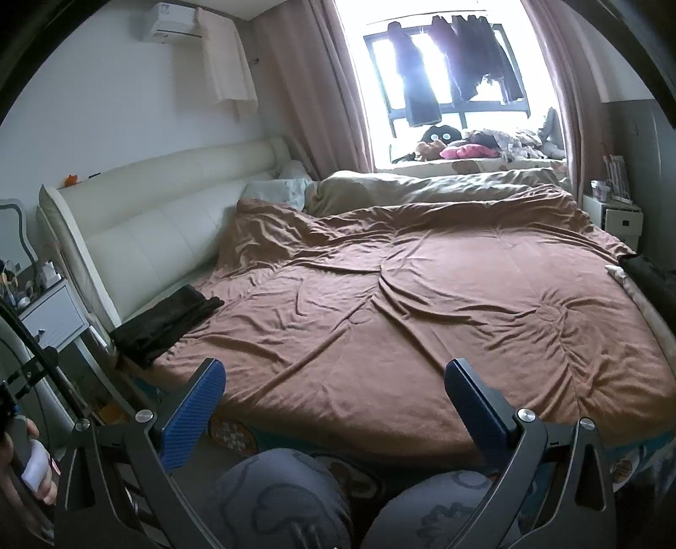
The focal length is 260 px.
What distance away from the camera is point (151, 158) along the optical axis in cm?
94.2

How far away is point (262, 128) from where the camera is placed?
5.819ft

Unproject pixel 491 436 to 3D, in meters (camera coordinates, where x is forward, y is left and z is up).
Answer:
(0.066, -0.053, -0.052)

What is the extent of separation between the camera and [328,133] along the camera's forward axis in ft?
5.376

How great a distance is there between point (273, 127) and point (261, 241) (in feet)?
4.010

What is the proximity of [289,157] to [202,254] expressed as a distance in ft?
3.638

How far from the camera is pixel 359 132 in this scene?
1.570 metres

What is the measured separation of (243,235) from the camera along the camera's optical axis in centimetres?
115.6

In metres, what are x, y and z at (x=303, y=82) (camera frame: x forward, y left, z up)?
(1.499, 0.219, 1.440)

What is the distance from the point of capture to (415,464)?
0.275m

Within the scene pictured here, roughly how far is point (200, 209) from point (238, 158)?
538 millimetres

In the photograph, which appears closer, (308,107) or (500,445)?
(500,445)

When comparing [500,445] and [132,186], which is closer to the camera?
[500,445]

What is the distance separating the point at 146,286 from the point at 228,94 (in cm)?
124.4

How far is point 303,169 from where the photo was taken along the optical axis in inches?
69.99

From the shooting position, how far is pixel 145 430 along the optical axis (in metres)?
0.061

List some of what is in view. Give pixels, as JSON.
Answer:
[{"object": "white bedside cabinet", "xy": [53, 315]}, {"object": "black garment", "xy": [167, 323]}, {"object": "bed", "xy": [422, 312]}]

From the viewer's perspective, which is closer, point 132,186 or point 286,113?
point 132,186
